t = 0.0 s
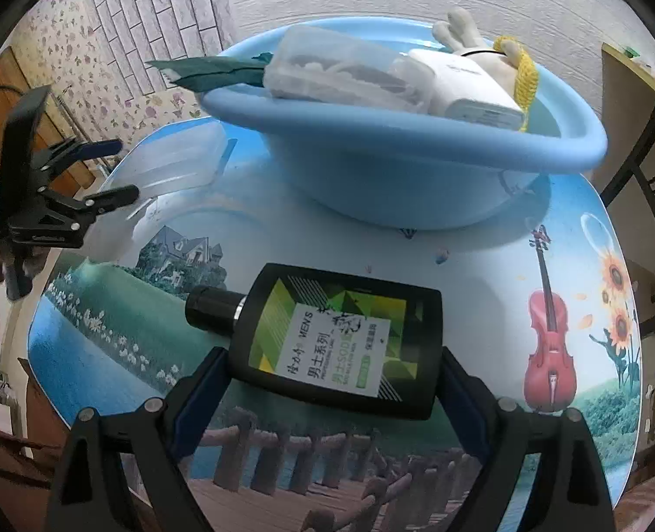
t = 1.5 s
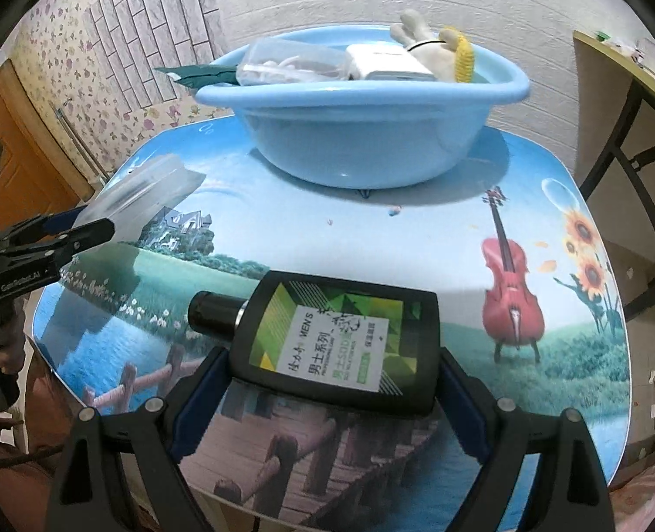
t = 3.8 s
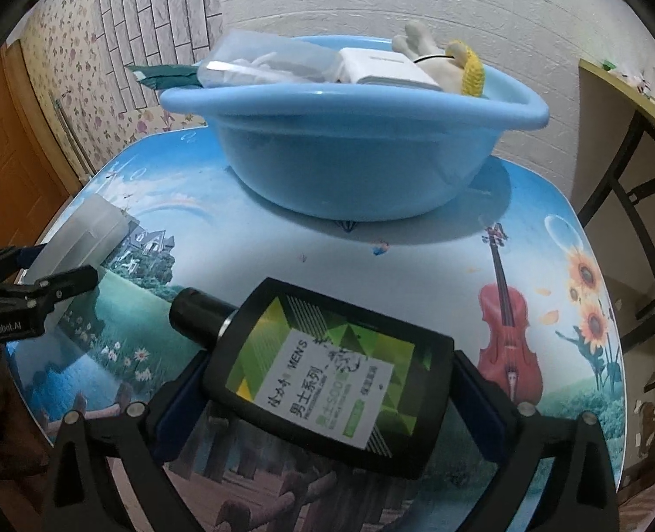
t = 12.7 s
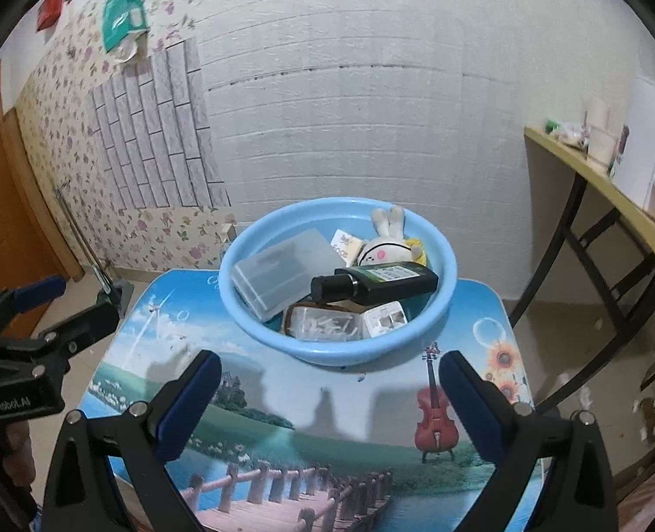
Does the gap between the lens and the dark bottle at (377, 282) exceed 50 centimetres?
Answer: No.
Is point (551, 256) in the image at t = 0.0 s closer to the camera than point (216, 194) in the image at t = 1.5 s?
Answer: Yes.
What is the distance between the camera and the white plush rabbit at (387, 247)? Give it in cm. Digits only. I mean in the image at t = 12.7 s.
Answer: 30.6
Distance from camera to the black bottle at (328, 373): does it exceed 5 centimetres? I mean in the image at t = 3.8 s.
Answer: Yes.
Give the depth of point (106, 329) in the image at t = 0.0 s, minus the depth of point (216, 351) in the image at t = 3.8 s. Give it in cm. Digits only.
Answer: 5.0
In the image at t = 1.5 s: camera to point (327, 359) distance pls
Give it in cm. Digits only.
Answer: 10.0
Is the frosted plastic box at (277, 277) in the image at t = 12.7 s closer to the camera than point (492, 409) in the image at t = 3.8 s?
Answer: No.
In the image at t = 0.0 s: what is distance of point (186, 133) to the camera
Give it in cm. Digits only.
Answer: 19.9
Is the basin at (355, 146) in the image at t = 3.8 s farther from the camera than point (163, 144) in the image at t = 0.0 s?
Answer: No.
